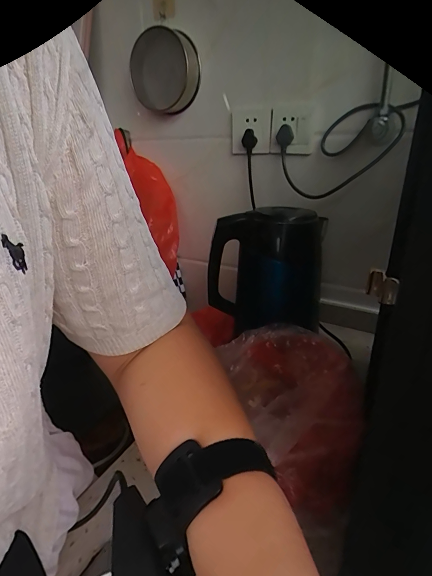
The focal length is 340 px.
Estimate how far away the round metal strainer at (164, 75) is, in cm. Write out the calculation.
Edge pixels: (164, 25), (164, 114)
True span ≈ 19.5 cm
Span in the image = 114 - 25 = 89 px
Depth = focal length · true span / span in the image = 340 · 19.5 / 89 = 74.5 cm
